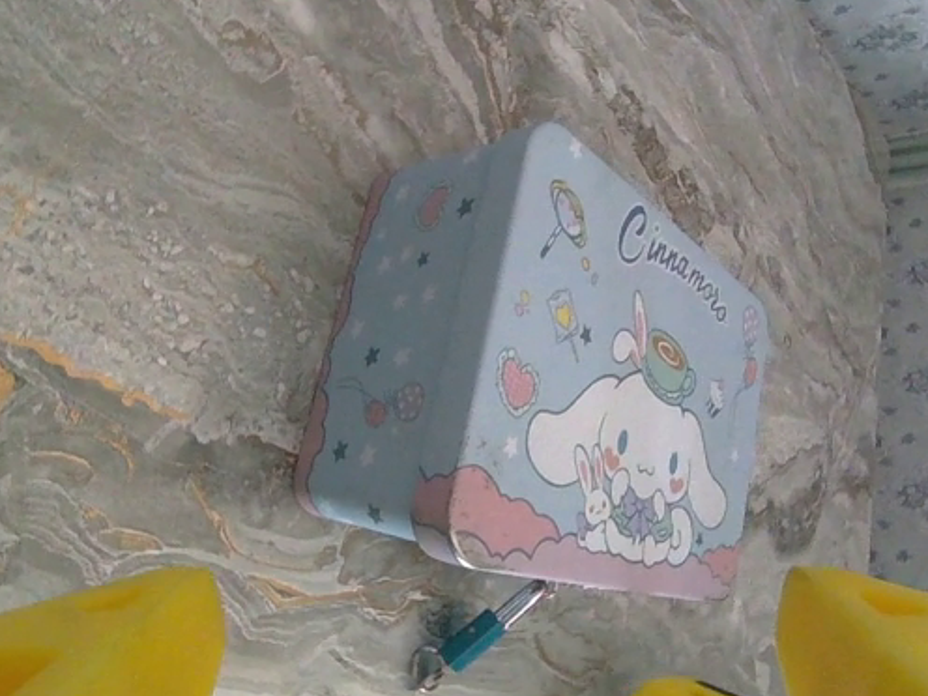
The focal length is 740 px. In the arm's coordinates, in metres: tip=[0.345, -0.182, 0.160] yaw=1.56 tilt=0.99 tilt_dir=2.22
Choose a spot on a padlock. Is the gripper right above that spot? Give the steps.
Padlock: pixel (472, 637)
Spot straight below the gripper: (58, 496)
Error right in the picture ≈ 0.142 m
Error up in the picture ≈ -0.066 m
Picture right, in the arm's axes = (cos(yaw), sin(yaw)) = (cos(1.56), sin(1.56)) = (0.011, 1.000)
Picture up, in the arm's axes = (-sin(yaw), cos(yaw)) = (-1.000, 0.011)
Move = error right × picture right + error up × picture up = 0.142 × (0.011, 1.000) + (-0.066) × (-1.000, 0.011) = (0.068, 0.141) m
New position = tip + move = (0.345, -0.182) + (0.068, 0.141) = (0.413, -0.041) m
Length of the move = √(0.068² + 0.141²) = 0.157 m
Lined up (within 0.02 m)? 0.157 ≥ 0.02, so no
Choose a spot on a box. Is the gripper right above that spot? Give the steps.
Box: pixel (629, 350)
Spot straight below the gripper: (58, 496)
Error right in the picture ≈ 0.147 m
Error up in the picture ≈ 0.040 m
Picture right, in the arm's axes = (cos(yaw), sin(yaw)) = (cos(1.56), sin(1.56)) = (0.011, 1.000)
Picture up, in the arm's axes = (-sin(yaw), cos(yaw)) = (-1.000, 0.011)
Move = error right × picture right + error up × picture up = 0.147 × (0.011, 1.000) + 0.040 × (-1.000, 0.011) = (-0.038, 0.147) m
New position = tip + move = (0.345, -0.182) + (-0.038, 0.147) = (0.307, -0.035) m
Length of the move = √((-0.038)² + 0.147²) = 0.152 m
Lined up (within 0.02 m)? 0.152 ≥ 0.02, so no
